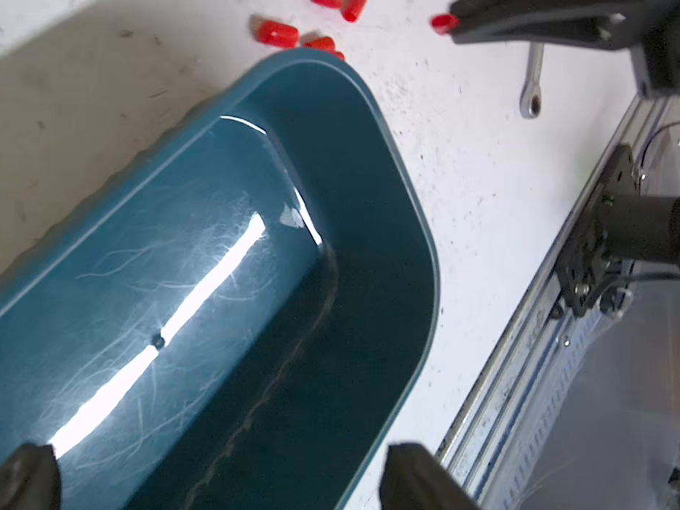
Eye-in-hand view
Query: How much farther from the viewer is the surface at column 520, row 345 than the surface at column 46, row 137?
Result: 32.2 centimetres.
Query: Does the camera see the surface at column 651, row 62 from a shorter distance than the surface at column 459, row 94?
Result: Yes.
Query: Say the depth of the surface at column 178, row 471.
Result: 23.4 centimetres.
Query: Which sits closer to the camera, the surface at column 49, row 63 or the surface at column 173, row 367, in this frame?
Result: The surface at column 49, row 63.
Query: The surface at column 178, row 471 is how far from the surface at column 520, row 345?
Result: 34.3 centimetres.
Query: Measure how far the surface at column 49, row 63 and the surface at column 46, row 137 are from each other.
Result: 2.7 centimetres.
